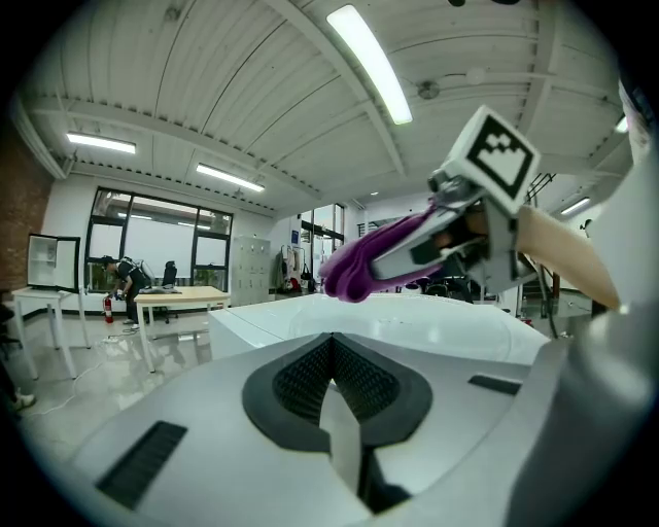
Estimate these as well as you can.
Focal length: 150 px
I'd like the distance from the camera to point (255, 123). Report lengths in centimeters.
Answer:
150.0 cm.
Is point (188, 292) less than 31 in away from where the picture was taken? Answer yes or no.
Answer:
No.
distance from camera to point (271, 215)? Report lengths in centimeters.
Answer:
I'd estimate 462.0 cm.
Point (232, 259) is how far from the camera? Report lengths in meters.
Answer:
Roughly 3.568 m from the viewpoint.
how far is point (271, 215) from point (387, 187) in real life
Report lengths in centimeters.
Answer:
My estimate is 350.0 cm.
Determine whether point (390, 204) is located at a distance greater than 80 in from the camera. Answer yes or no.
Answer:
Yes.
